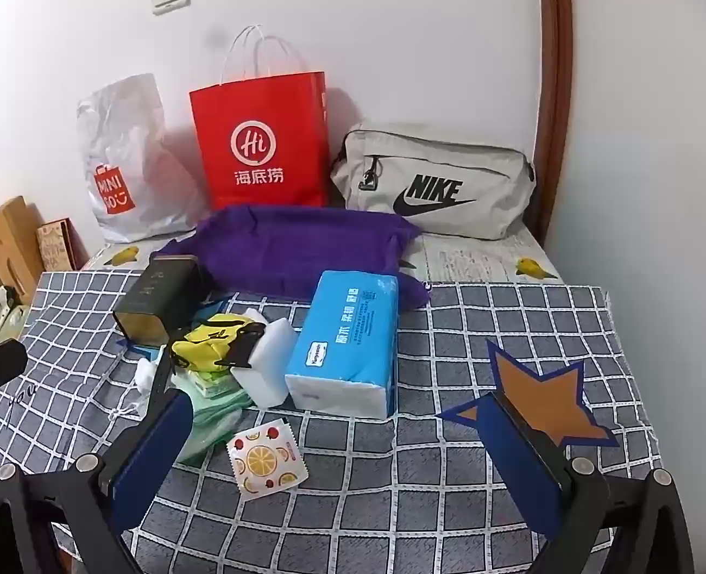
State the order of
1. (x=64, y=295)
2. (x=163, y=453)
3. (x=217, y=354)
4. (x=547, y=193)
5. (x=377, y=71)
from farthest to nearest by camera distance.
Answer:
1. (x=547, y=193)
2. (x=377, y=71)
3. (x=64, y=295)
4. (x=217, y=354)
5. (x=163, y=453)

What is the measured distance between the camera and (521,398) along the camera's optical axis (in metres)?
0.304

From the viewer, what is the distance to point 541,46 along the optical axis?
504 mm

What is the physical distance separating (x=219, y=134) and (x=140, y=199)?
189mm

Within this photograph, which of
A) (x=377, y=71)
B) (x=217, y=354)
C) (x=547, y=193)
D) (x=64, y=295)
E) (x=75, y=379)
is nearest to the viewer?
(x=217, y=354)

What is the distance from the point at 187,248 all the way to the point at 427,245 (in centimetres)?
39.2

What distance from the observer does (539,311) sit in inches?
15.59

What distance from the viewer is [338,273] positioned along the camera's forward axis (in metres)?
0.384

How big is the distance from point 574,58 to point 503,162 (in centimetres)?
32.8

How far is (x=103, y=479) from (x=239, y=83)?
0.592 metres

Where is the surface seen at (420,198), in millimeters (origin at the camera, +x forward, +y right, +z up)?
(544, 114, 149)

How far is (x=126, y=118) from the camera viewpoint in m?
0.427

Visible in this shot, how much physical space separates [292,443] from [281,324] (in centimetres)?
12.0

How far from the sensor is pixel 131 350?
1.182 feet

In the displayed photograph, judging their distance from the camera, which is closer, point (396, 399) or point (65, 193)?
point (396, 399)

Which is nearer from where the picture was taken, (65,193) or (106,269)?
(106,269)

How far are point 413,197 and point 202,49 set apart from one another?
0.539 metres

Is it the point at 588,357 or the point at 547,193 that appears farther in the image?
the point at 547,193

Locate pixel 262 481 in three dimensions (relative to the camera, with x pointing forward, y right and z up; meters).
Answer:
(0.243, -0.076, -0.166)

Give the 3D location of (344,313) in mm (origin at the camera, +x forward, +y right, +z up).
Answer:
(328, -8, -26)

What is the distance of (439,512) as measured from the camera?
0.705ft

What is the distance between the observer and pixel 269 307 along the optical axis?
16.67 inches

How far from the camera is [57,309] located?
415mm
